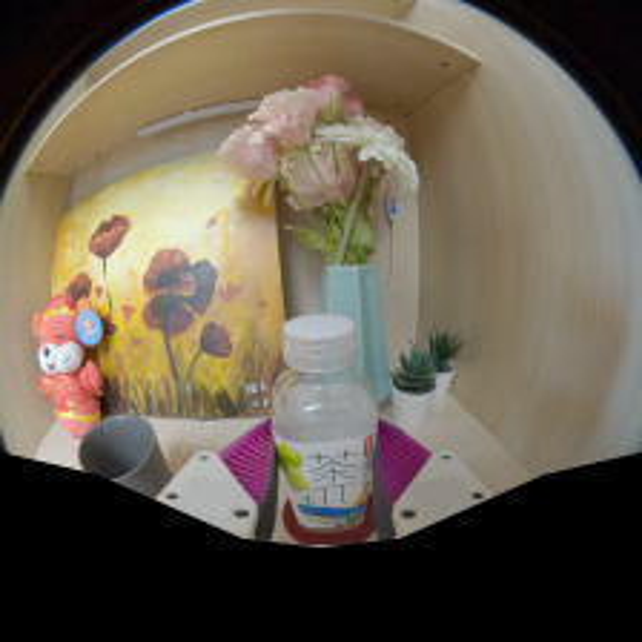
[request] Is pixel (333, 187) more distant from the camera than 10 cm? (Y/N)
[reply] Y
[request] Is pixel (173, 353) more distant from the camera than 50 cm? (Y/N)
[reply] N
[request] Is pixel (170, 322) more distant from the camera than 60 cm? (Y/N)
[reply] N
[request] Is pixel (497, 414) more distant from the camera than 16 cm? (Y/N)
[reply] Y
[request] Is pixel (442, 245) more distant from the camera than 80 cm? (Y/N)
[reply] N
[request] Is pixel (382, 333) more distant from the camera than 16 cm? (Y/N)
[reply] Y
